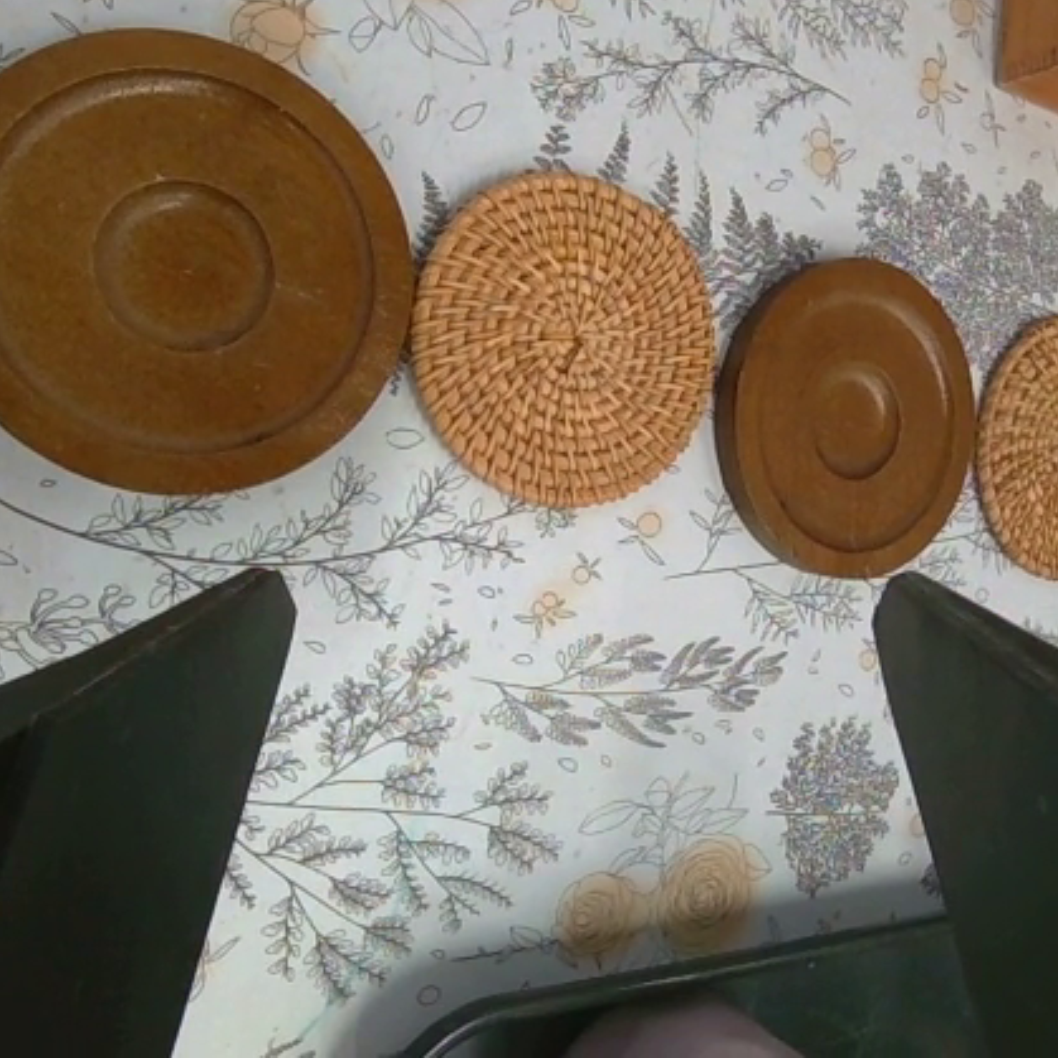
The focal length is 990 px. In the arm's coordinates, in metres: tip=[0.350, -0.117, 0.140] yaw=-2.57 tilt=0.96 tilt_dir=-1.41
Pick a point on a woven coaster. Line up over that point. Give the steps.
Woven coaster: at (561, 311)
Going straight down, the gripper lands at: (345, 524)
Error right in the picture ~ 0.060 m
Error up in the picture ~ 0.060 m
Picture right, in the arm's axes = (cos(yaw), sin(yaw)) = (cos(-2.57), sin(-2.57)) = (-0.841, -0.541)
Picture up, in the arm's axes = (-sin(yaw), cos(yaw)) = (0.541, -0.841)
Move = error right * picture right + error up * picture up = 0.060 * (-0.841, -0.541) + 0.060 * (0.541, -0.841) = (-0.018, -0.083) m
New position = tip + move = (0.350, -0.117) + (-0.018, -0.083) = (0.332, -0.200) m
Length of the move = sqrt((-0.018)**2 + (-0.083)**2) = 0.085 m
Lined up before moving (within 0.02 m)? 0.085 >= 0.02, so no
